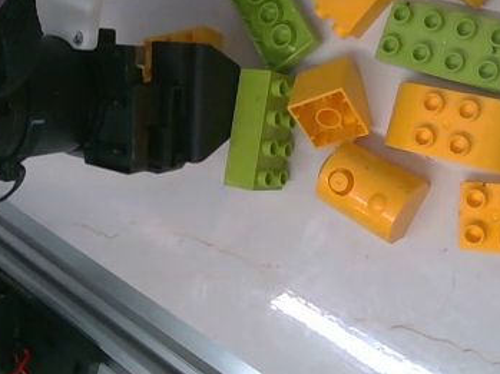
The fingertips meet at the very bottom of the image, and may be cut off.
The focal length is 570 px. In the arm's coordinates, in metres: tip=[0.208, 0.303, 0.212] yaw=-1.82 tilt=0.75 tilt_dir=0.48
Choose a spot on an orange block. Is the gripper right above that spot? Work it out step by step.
Orange block: pixel (497, 209)
Where the gripper would land: (477, 256)
Offset right in the picture ≈ 0.008 m
Offset up in the picture ≈ 0.021 m
Picture right, in the arm's axes = (cos(yaw), sin(yaw)) = (cos(-1.82), sin(-1.82)) = (-0.247, -0.969)
Picture up, in the arm's axes = (-sin(yaw), cos(yaw)) = (0.969, -0.247)
Move = offset right · picture right + offset up · picture up = 0.008 · (-0.247, -0.969) + 0.021 · (0.969, -0.247) = (0.018, -0.013) m
New position = tip + move = (0.208, 0.303) + (0.018, -0.013) = (0.226, 0.290) m
Length of the move = √(0.018² + (-0.013)²) = 0.022 m
Lined up (within 0.02 m)? 0.022 ≥ 0.02, so no
